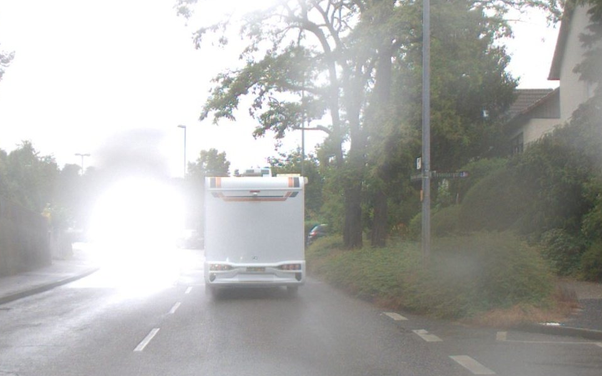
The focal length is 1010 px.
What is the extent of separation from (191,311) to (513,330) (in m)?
6.07

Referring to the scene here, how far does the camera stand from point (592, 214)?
24.8m

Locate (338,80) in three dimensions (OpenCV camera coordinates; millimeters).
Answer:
(1213, -3360, 33221)

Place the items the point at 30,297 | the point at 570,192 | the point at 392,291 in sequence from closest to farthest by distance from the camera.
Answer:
1. the point at 392,291
2. the point at 30,297
3. the point at 570,192

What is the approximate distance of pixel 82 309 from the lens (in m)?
19.5

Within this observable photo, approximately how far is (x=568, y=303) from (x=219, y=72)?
15.3m

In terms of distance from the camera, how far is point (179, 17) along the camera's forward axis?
104 ft

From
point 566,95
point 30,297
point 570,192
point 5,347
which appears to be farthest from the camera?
point 566,95

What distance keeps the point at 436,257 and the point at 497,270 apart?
153 inches

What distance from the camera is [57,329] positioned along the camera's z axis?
51.7ft

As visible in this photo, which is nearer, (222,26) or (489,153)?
(222,26)

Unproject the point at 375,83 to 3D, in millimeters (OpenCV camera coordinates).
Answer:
(2416, -3224, 33024)

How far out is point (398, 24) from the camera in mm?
25950

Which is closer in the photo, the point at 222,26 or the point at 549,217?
the point at 549,217

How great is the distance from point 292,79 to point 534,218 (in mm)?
8297

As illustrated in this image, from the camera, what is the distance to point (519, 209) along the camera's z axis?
31971 mm

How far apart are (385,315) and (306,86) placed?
16.2 m

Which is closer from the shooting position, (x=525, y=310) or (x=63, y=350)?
(x=63, y=350)

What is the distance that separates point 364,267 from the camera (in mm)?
23500

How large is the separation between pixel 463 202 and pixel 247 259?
48.3ft

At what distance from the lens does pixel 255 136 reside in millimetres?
38934

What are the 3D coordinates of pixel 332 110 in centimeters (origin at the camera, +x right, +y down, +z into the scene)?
(101, -242, 3306)

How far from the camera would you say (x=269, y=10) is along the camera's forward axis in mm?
35661
